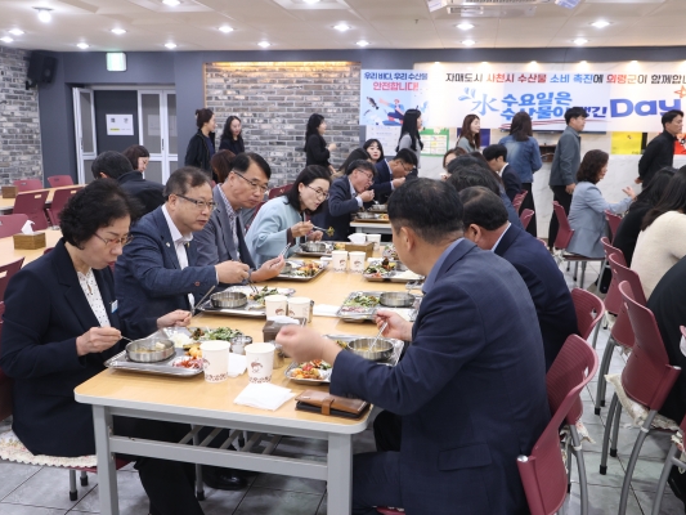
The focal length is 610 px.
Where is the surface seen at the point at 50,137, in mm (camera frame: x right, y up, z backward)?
(-5081, 2093, -10643)

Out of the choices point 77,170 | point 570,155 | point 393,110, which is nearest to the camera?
point 570,155

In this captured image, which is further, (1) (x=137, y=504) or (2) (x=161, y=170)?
(2) (x=161, y=170)

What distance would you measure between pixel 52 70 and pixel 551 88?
8.11 meters

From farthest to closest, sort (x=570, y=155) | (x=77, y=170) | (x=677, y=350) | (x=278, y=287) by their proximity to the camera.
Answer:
1. (x=77, y=170)
2. (x=570, y=155)
3. (x=278, y=287)
4. (x=677, y=350)

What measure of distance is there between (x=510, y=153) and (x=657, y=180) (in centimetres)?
331

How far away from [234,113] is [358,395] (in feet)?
29.3

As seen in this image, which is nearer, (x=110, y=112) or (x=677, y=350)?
(x=677, y=350)

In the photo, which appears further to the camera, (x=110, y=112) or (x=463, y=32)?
(x=110, y=112)

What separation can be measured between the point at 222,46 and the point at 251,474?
25.7ft

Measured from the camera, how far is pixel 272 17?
680cm

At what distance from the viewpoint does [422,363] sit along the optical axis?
4.92 feet

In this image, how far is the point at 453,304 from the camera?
1.50m

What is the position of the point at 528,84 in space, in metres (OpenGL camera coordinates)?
(2.68, 2.50, -8.79)

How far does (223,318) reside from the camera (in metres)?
2.46

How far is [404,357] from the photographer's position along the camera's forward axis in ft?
5.12

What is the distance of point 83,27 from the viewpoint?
7.81m

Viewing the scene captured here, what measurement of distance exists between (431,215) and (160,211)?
141 cm

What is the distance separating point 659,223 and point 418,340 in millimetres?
2164

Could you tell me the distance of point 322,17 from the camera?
6.78 m

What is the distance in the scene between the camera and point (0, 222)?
4.30 m

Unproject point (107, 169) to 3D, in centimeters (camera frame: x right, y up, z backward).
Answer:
(-171, 64, -444)

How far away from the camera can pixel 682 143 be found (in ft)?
28.2
